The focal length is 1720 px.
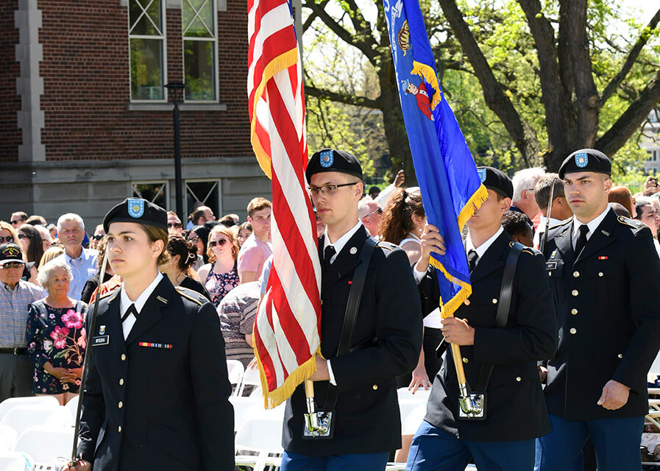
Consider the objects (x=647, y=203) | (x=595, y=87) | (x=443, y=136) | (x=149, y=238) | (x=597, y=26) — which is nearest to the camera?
(x=149, y=238)

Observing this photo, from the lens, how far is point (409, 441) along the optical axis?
38.4 ft

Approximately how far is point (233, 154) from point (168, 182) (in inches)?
69.1

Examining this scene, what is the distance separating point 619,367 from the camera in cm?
899

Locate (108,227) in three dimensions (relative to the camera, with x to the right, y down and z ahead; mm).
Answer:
(-939, -36, 7286)

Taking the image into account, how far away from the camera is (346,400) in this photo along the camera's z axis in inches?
294

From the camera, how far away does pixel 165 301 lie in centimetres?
714

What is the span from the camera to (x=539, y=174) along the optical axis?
13297 millimetres

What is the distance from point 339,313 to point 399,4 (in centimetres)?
167

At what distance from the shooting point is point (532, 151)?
30.0 m

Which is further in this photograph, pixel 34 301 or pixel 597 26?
pixel 597 26

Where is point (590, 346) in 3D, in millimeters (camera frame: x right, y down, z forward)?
(1411, 600, 9304)

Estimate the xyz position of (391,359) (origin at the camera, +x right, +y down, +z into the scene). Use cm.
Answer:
(26, 53, 728)

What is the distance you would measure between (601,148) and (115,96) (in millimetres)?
11481

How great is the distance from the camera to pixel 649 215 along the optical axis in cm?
1793

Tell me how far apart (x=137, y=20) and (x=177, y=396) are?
97.9 ft

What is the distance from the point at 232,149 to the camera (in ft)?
124

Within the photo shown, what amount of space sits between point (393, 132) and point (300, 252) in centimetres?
3566

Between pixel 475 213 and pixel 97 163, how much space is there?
2700cm

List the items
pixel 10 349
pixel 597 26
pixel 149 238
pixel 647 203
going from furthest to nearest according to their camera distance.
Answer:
pixel 597 26
pixel 647 203
pixel 10 349
pixel 149 238

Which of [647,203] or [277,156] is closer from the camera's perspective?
[277,156]

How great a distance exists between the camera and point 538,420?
26.9 feet

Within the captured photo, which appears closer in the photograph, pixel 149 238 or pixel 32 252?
pixel 149 238
